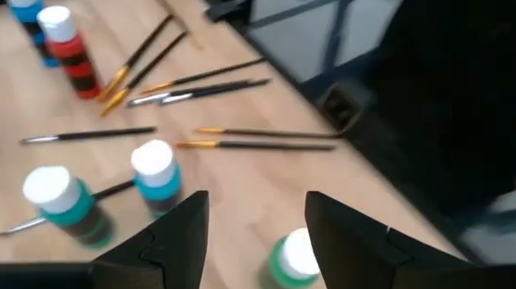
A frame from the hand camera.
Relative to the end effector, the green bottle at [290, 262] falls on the right.
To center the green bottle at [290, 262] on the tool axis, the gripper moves 2.3 cm to the right and 6.0 cm down.
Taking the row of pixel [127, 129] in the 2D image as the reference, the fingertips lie below it.
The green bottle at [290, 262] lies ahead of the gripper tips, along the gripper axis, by 4.2 cm.
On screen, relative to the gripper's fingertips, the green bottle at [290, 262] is lower.
